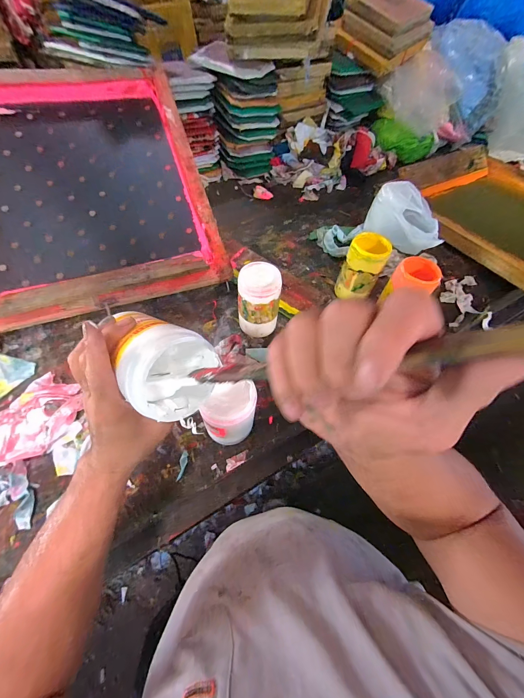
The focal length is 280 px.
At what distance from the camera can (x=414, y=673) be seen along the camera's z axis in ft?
0.659

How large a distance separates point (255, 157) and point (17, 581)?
4.361 ft

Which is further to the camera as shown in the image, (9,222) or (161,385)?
(9,222)

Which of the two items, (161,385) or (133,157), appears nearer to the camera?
(161,385)

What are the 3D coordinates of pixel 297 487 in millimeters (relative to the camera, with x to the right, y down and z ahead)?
(177, 687, 1374)

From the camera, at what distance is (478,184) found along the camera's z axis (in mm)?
1147

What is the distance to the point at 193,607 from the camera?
34.7 cm

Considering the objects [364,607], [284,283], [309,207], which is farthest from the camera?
[309,207]

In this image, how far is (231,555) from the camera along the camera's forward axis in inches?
14.67

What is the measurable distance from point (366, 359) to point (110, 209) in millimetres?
880

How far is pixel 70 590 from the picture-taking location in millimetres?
271

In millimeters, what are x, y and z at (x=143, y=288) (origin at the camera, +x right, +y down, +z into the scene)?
(-288, -148, 677)

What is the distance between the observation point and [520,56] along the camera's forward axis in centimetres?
119.7

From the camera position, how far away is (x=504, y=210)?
108.3cm

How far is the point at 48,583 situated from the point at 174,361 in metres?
0.244

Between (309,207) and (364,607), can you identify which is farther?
(309,207)

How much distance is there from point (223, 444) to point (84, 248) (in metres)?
0.629

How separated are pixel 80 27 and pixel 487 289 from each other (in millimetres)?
1412

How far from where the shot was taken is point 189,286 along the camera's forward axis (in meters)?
0.740

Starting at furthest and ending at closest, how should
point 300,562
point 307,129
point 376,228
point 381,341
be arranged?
point 307,129
point 376,228
point 300,562
point 381,341

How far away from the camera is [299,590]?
0.297 metres

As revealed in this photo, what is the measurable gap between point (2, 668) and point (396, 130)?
173.9 centimetres

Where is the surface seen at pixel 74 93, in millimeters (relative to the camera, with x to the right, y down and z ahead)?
(-534, -731, 793)
